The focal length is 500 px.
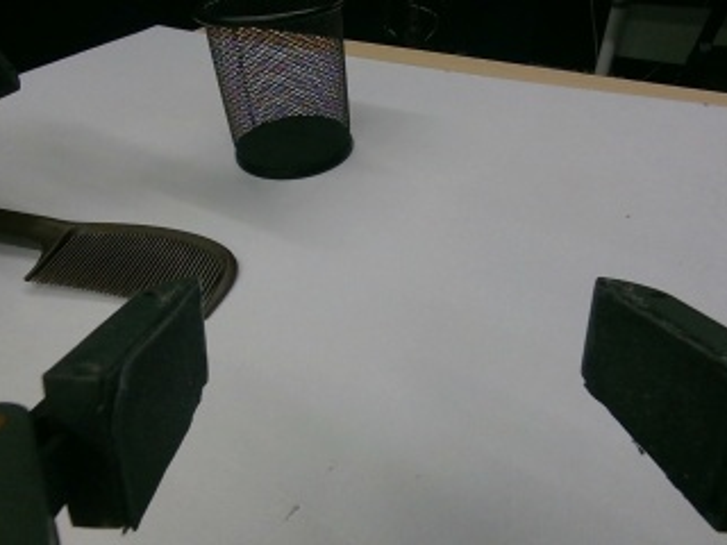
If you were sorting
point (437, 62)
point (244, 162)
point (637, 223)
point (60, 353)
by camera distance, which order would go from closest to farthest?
point (60, 353) < point (637, 223) < point (244, 162) < point (437, 62)

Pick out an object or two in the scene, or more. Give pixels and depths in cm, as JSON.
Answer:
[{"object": "cup", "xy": [285, 85], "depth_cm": 28.0}]

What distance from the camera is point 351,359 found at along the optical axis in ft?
0.69

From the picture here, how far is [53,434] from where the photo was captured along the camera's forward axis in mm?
61

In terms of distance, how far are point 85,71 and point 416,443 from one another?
51.9cm

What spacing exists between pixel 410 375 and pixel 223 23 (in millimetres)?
204

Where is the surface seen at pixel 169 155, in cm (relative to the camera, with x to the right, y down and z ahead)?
(-14.1, -8.5, 35.5)

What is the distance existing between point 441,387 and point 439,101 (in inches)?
10.65

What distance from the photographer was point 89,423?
0.06 meters

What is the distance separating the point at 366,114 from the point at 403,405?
260 mm

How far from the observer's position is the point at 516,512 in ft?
0.52

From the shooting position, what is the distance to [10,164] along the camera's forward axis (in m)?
0.36

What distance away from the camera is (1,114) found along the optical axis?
428mm

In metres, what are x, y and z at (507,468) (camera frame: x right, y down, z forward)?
(0.050, 0.068, 0.171)

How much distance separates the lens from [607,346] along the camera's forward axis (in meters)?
0.09

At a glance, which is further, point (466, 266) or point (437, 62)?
point (437, 62)

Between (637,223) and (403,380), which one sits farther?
(637,223)

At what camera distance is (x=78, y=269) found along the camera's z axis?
253 mm
